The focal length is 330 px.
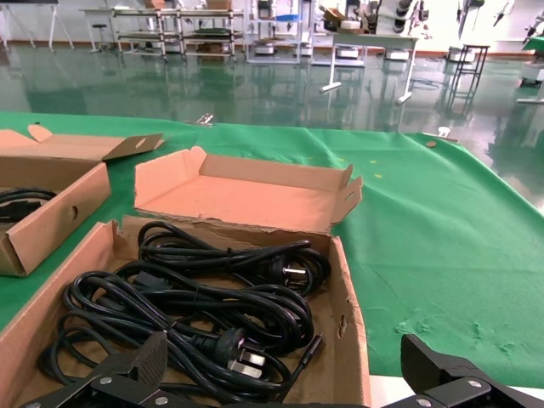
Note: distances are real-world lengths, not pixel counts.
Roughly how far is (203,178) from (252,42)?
14.850 feet

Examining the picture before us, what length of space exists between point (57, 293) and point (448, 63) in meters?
4.929

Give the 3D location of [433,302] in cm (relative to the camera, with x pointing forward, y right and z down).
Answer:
(31.6, 15.3, 9.2)

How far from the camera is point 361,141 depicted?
65.7 centimetres

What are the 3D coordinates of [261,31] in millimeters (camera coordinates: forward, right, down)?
(4491, -166, -2366)

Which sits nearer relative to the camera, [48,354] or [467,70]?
[48,354]

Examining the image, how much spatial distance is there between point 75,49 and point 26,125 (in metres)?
5.406

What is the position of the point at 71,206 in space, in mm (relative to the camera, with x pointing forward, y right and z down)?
(398, -243, 1)

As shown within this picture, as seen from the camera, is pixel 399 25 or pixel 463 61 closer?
pixel 399 25

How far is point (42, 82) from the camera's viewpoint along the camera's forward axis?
3589 millimetres

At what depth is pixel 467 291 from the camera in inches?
12.85

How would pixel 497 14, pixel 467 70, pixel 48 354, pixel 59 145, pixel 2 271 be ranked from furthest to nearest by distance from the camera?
pixel 467 70 → pixel 497 14 → pixel 59 145 → pixel 2 271 → pixel 48 354

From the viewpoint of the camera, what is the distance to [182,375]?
0.818 ft

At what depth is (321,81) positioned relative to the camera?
3.649 metres

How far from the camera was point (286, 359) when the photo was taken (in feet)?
0.871

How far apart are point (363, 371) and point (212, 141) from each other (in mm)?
530

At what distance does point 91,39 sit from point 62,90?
1912 millimetres

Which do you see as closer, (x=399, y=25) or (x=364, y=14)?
(x=399, y=25)

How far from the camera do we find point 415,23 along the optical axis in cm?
259.9

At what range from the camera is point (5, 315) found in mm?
298

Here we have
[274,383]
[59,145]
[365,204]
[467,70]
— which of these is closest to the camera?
[274,383]

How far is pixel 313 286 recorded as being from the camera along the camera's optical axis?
31.5cm
